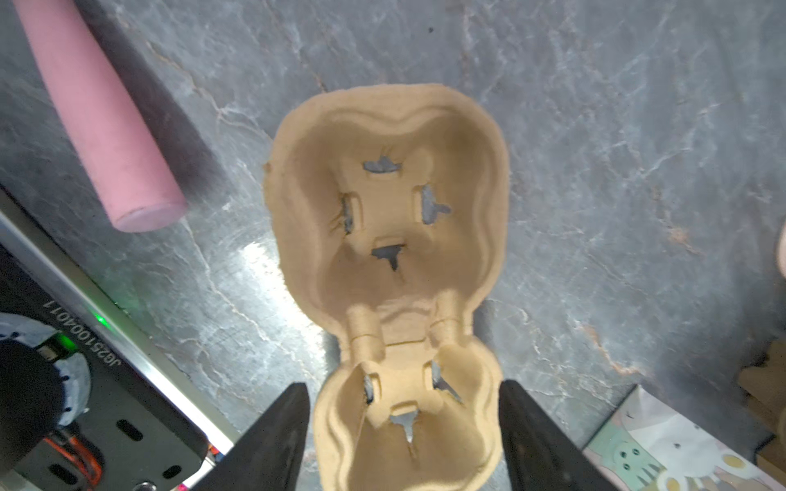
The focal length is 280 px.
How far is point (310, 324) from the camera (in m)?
0.171
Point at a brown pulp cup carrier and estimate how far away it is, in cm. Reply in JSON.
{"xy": [386, 176], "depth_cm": 15.9}
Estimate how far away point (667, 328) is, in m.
0.240
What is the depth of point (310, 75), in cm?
14.3
